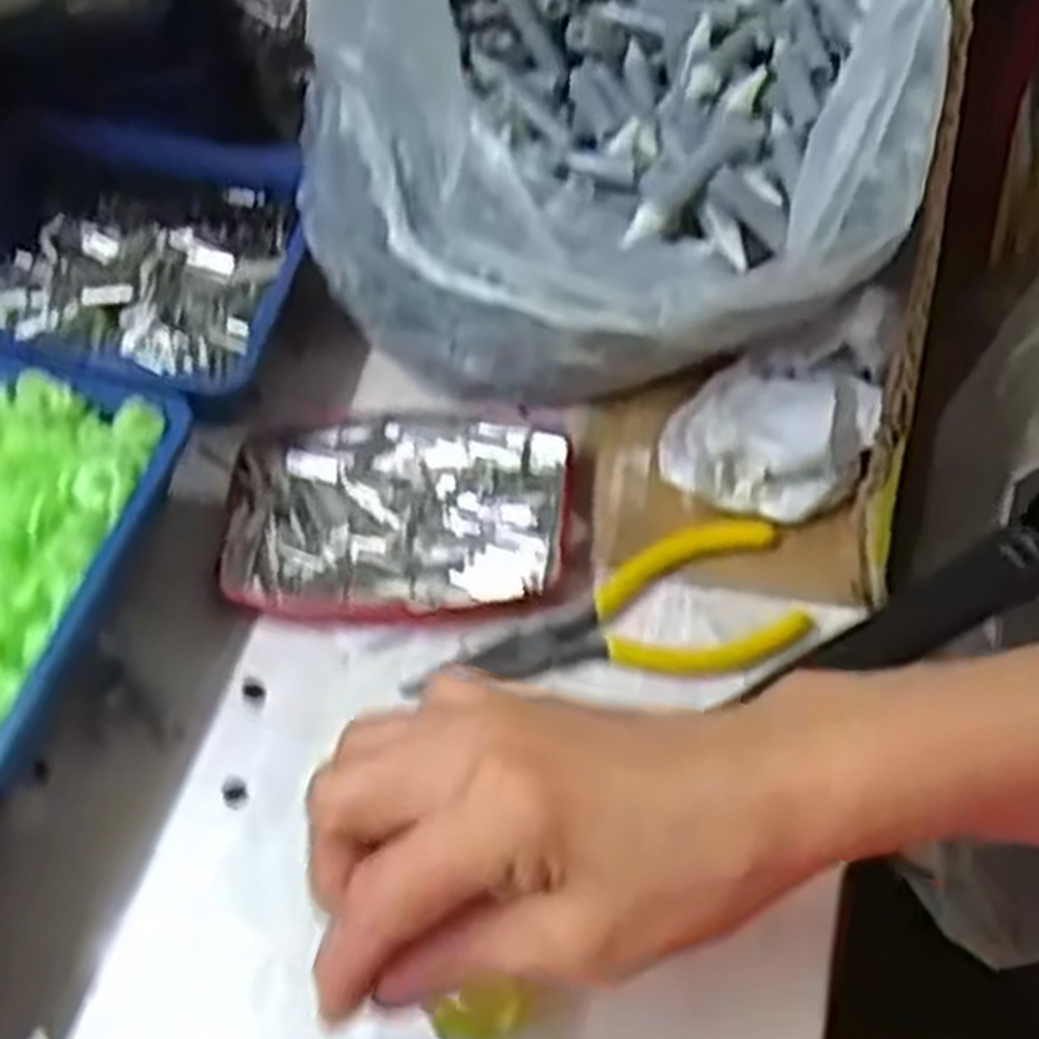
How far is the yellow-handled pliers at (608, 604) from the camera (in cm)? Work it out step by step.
Opposite edges: (449, 663), (780, 534)
Actual size across the line of sight ≈ 11.4 cm
Apparent size = sqrt((780 - 449)^2 + (663 - 534)^2) = 355 px
Focal length ≈ 1290 px
Distance = focal length * actual size / apparent size = 1290 * 11.4 / 355 = 41.4 cm
